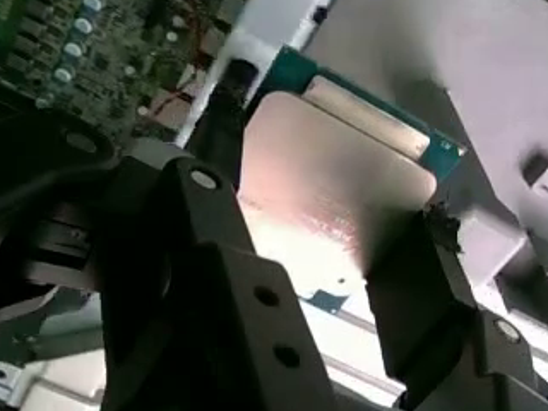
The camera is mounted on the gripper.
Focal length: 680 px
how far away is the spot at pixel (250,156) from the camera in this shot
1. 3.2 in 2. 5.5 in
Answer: 2
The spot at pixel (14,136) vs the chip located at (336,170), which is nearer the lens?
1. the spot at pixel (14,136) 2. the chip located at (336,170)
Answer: 1
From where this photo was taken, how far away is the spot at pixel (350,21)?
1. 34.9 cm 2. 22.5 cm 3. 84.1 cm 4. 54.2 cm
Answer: 1
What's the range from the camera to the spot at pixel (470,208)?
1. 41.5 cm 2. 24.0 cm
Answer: 2
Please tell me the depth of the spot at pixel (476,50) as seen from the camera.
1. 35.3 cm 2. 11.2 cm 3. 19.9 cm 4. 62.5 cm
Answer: 1
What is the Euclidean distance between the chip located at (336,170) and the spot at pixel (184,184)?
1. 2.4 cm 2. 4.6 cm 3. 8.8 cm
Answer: 2
